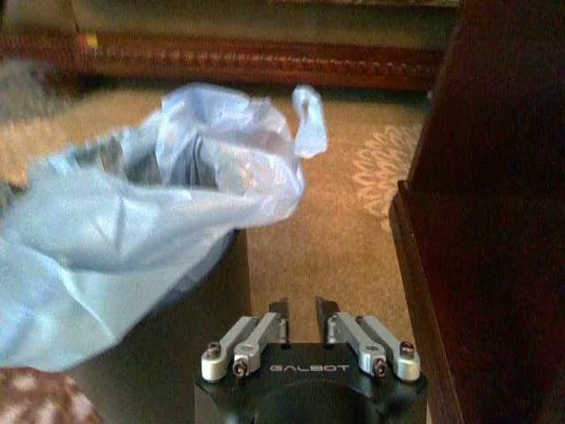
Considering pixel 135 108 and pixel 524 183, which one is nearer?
pixel 524 183

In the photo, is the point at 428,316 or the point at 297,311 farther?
the point at 297,311

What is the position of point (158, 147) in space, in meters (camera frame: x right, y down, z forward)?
(-0.142, -0.059, 0.320)

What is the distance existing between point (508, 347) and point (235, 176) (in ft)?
1.373

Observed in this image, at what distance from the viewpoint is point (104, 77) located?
3.261ft

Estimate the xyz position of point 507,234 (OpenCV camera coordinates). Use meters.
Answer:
(0.403, 0.023, 0.519)

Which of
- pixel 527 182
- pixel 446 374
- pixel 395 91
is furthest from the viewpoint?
pixel 395 91

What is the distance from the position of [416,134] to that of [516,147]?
0.340 meters

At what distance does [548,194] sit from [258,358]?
68.7 centimetres

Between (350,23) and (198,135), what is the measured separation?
601 mm

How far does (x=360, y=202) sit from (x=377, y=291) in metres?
0.192

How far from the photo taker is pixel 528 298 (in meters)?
0.447

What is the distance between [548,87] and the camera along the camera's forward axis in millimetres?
460

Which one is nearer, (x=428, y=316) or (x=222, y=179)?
(x=222, y=179)

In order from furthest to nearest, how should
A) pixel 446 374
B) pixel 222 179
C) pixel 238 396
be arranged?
pixel 446 374
pixel 222 179
pixel 238 396

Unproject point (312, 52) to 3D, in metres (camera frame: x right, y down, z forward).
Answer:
(0.077, -0.344, 0.796)

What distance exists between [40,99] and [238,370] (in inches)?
45.25

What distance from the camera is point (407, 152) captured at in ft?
2.607

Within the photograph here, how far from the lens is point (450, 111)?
0.493 metres

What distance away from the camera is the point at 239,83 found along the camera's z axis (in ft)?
3.177

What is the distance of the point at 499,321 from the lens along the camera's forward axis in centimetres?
42.6

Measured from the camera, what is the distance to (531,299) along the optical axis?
44.7 cm

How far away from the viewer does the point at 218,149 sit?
308mm
